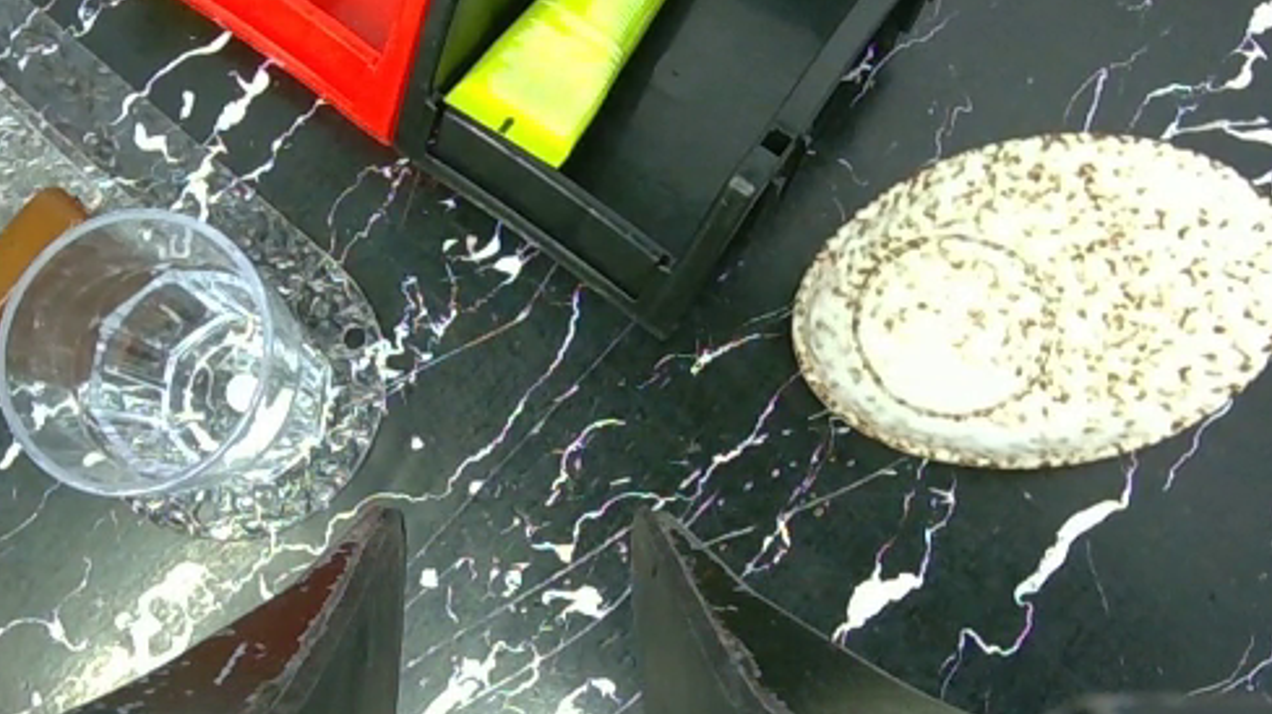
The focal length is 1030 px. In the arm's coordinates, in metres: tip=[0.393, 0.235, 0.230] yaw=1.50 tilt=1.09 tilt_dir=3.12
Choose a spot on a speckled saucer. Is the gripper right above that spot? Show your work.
Speckled saucer: pixel (1054, 298)
Spot straight below the gripper: (588, 596)
Error right in the image ≈ 0.164 m
Error up in the image ≈ 0.099 m
Image right, in the arm's axes = (cos(yaw), sin(yaw)) = (cos(1.50), sin(1.50)) = (0.071, 0.997)
Image up, in the arm's axes = (-sin(yaw), cos(yaw)) = (-0.997, 0.071)
Move = error right × image right + error up × image up = 0.164 × (0.071, 0.997) + 0.099 × (-0.997, 0.071) = (-0.087, 0.171) m
New position = tip + move = (0.393, 0.235) + (-0.087, 0.171) = (0.306, 0.406) m
Length of the move = √((-0.087)² + 0.171²) = 0.192 m
Lined up (within 0.02 m)? 0.192 ≥ 0.02, so no
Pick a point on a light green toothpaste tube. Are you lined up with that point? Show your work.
Light green toothpaste tube: pixel (543, 76)
Spot straight below the gripper: (588, 596)
Error right in the image ≈ -0.010 m
Error up in the image ≈ 0.169 m
Image right, in the arm's axes = (cos(yaw), sin(yaw)) = (cos(1.50), sin(1.50)) = (0.071, 0.997)
Image up, in the arm's axes = (-sin(yaw), cos(yaw)) = (-0.997, 0.071)
Move = error right × image right + error up × image up = -0.010 × (0.071, 0.997) + 0.169 × (-0.997, 0.071) = (-0.169, 0.002) m
New position = tip + move = (0.393, 0.235) + (-0.169, 0.002) = (0.224, 0.237) m
Length of the move = √((-0.169)² + 0.002²) = 0.169 m
Lined up (within 0.02 m)? 0.169 ≥ 0.02, so no
